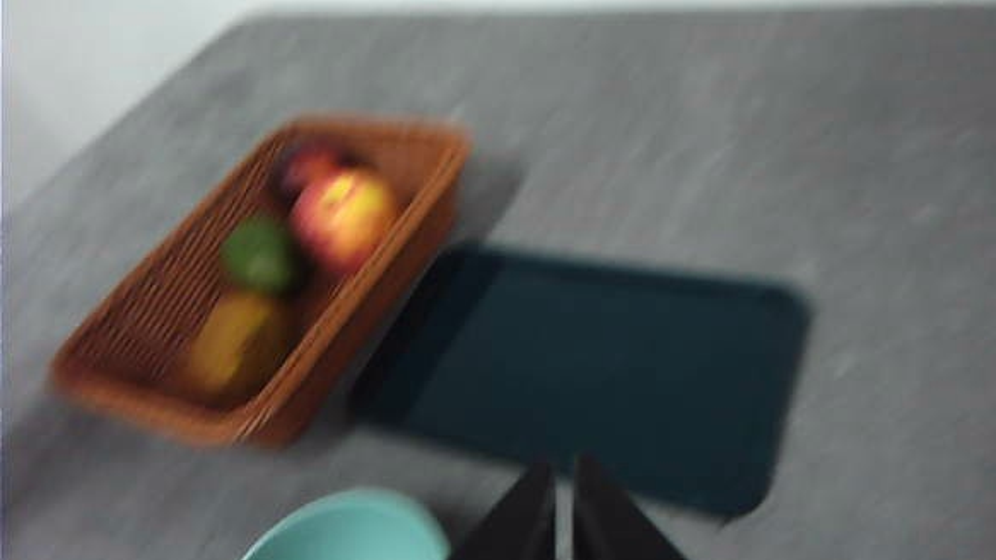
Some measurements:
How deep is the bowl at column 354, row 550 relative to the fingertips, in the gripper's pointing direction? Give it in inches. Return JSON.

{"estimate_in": 8.9}

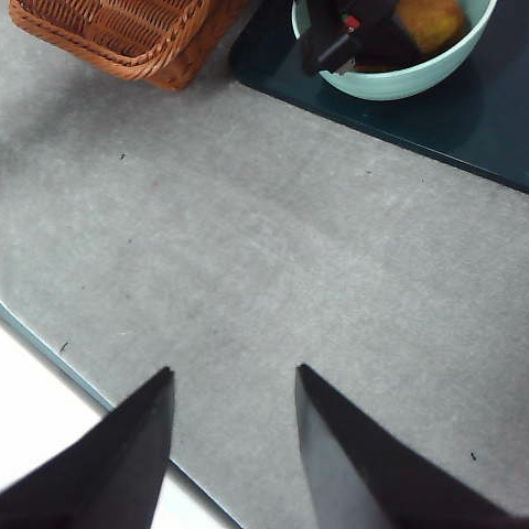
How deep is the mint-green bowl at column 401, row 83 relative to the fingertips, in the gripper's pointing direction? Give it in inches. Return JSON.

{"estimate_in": 7.9}

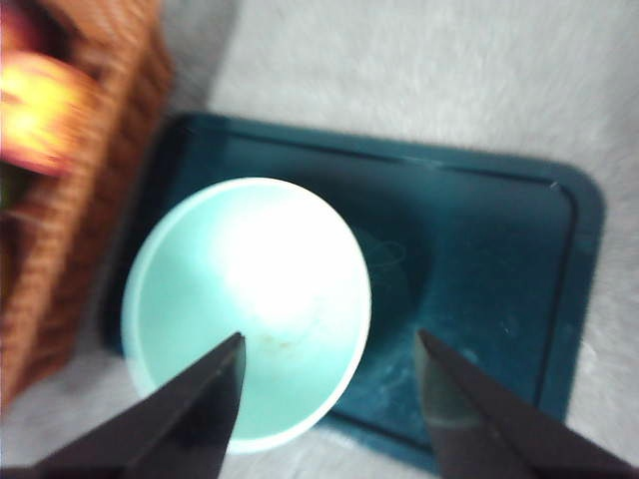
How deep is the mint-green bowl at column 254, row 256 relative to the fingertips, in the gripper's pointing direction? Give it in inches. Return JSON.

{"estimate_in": 5.3}

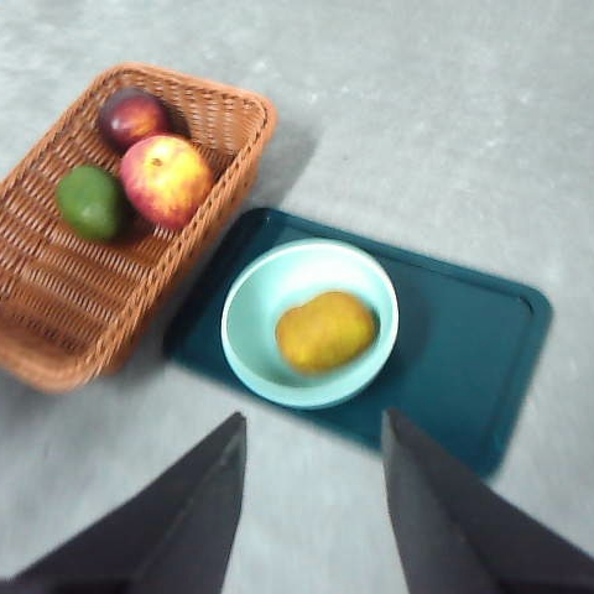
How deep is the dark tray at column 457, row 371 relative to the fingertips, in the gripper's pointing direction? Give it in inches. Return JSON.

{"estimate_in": 9.7}

